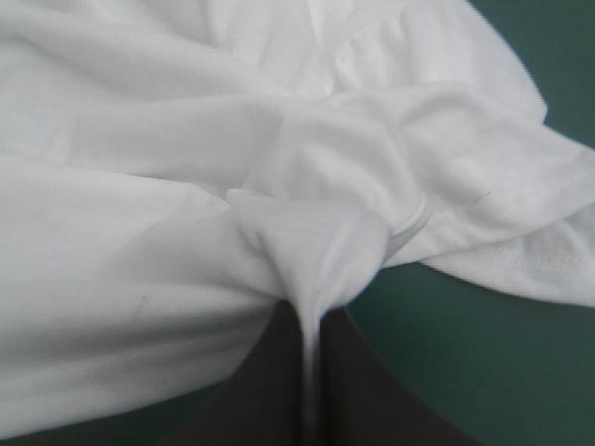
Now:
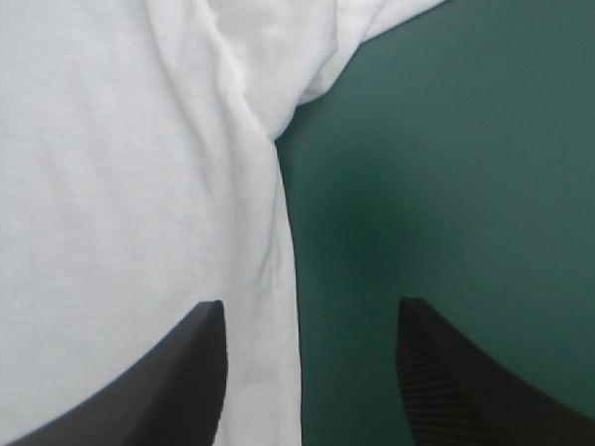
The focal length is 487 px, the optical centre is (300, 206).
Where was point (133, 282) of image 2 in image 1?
out of view
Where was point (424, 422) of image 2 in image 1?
on the gripper
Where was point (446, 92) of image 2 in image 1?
out of view
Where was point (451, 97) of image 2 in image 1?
out of view
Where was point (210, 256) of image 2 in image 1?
out of view
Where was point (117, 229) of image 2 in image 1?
out of view
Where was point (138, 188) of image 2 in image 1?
out of view
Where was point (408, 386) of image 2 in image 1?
on the gripper
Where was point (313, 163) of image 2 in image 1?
out of view
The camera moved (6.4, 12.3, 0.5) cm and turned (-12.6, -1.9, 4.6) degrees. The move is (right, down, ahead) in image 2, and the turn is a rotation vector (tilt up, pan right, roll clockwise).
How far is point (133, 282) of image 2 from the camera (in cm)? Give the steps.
Match in image 1: out of view, so can't triangulate
Depth: about 23.0 cm
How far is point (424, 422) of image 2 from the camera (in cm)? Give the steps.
Match in image 1: it moves with the camera, so can't triangulate
Depth: about 10.0 cm
